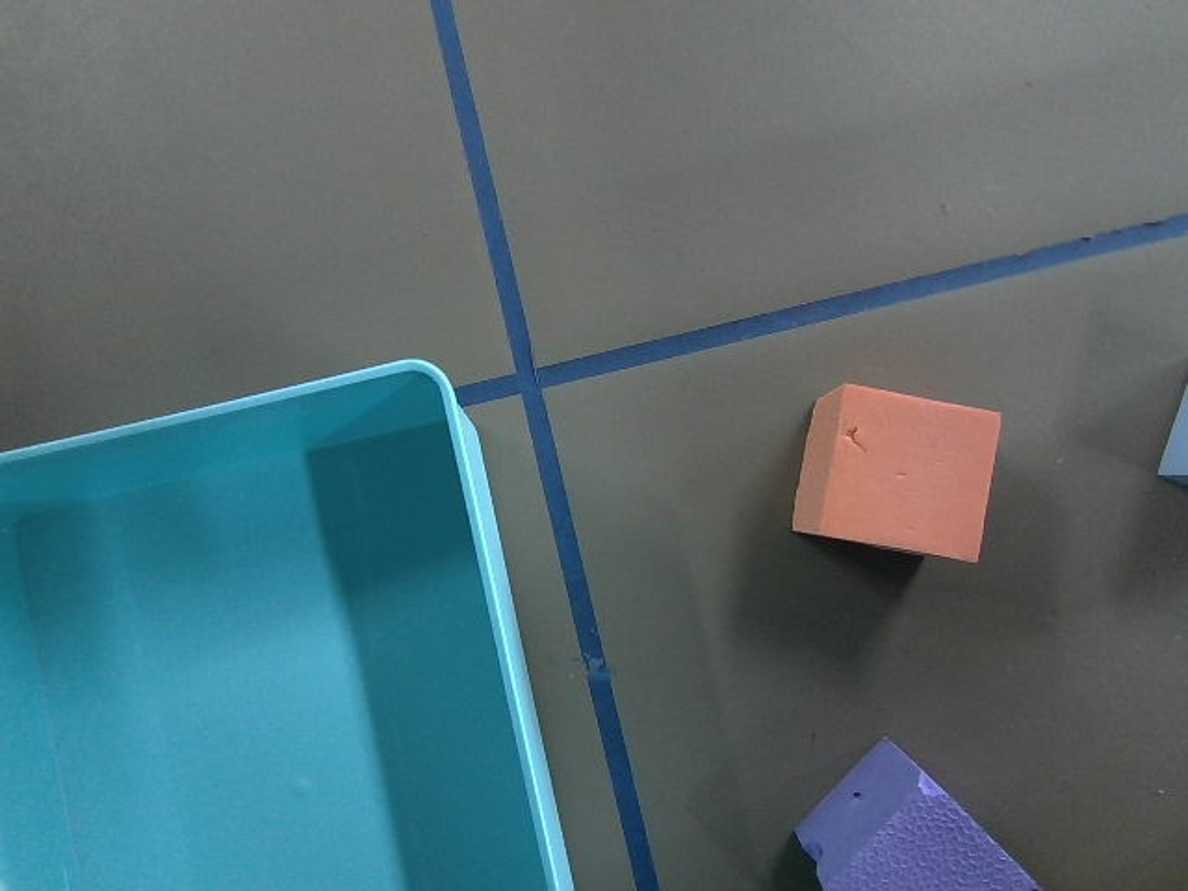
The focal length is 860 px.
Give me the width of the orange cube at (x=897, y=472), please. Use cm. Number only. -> 7.3
